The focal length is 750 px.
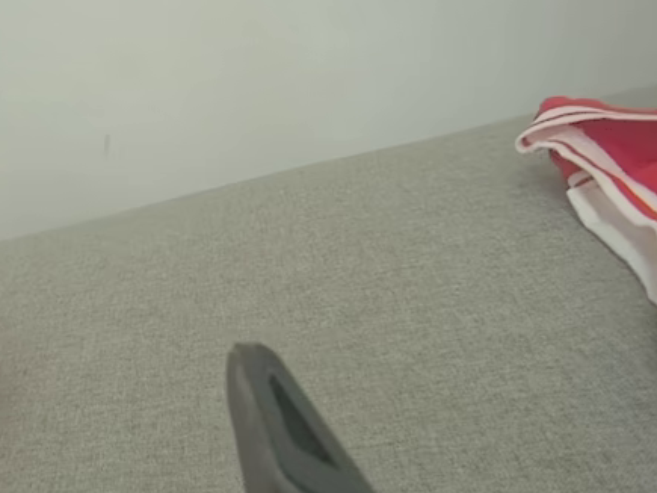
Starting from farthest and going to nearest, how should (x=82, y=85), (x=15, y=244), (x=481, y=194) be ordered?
(x=82, y=85) → (x=15, y=244) → (x=481, y=194)

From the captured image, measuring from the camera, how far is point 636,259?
0.976 feet

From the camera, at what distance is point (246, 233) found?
0.378 meters

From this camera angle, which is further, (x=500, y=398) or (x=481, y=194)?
(x=481, y=194)

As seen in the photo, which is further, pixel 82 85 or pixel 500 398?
pixel 82 85

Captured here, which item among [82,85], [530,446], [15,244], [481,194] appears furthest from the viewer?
[82,85]

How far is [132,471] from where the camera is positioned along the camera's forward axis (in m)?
0.233

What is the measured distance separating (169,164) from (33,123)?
11.6 cm

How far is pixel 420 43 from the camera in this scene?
60.2 cm

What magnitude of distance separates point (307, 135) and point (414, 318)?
1.150ft

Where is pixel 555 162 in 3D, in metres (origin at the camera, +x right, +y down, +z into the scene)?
(0.094, -0.035, 0.371)

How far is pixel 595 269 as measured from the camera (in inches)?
11.97

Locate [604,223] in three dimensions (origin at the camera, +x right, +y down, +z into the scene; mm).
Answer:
(101, -7, 326)

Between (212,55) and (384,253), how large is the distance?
30.8 cm

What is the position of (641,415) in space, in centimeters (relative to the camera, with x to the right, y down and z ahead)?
(8.6, 4.9, 23.8)

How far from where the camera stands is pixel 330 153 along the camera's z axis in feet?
2.049

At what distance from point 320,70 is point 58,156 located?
21.5cm

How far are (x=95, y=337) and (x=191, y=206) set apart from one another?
5.90 inches

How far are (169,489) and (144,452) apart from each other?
0.021m

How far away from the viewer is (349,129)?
2.035 ft

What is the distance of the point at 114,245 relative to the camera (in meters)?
0.395

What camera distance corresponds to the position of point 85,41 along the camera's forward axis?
563 mm
